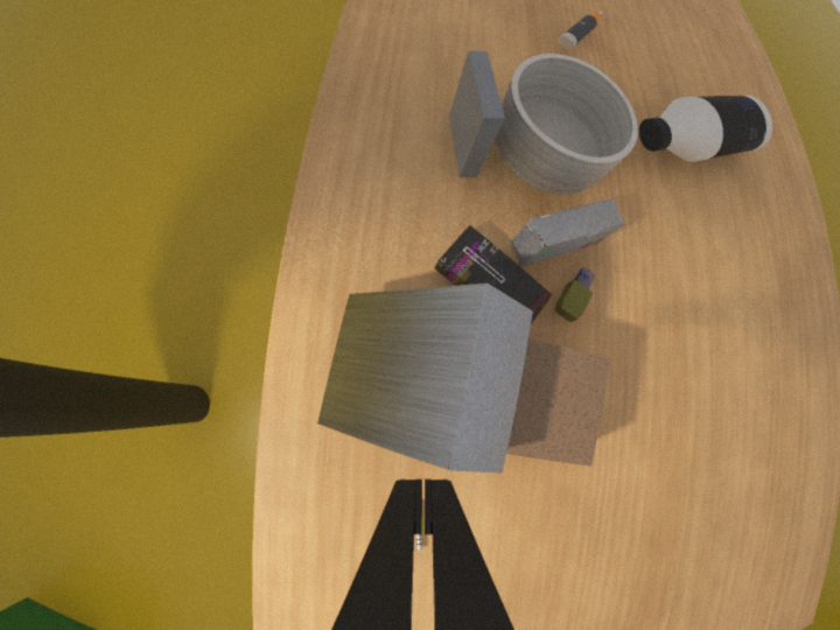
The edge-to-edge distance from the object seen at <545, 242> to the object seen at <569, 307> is 0.016 m.
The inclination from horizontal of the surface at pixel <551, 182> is 85°.
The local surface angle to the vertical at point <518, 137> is 1°.
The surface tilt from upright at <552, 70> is 1°.
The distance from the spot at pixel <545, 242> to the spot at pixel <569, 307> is 0.055 m.
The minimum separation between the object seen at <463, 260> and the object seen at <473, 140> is 0.047 m.
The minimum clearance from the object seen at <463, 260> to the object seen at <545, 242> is 0.009 m.
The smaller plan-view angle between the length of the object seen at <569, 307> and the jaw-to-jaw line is 57°.
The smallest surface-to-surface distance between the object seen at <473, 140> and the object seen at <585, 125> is 0.019 m.
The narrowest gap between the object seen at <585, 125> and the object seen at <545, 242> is 0.022 m.
